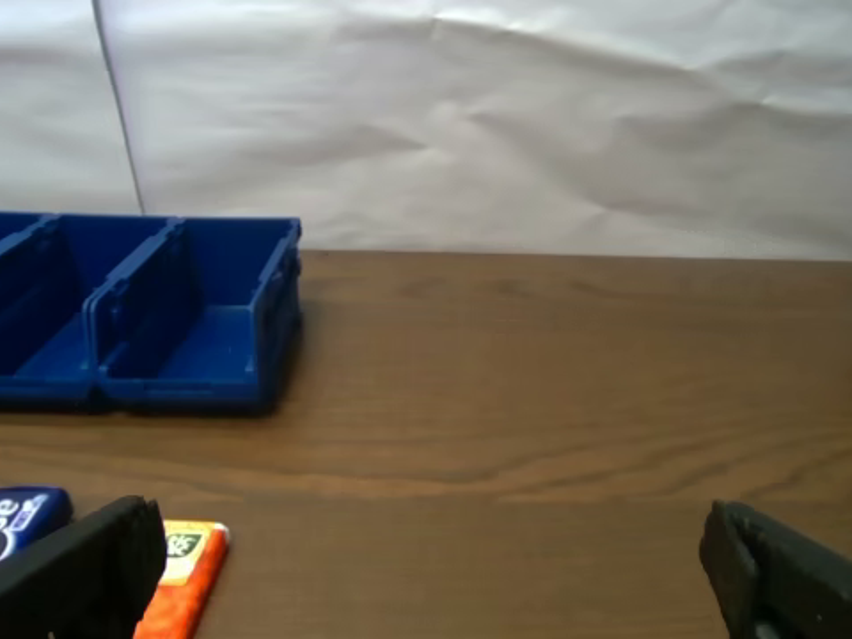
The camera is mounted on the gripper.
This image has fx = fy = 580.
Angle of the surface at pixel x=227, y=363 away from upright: 89°
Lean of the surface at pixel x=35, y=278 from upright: 1°
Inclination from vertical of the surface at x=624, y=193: 1°
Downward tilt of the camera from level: 30°
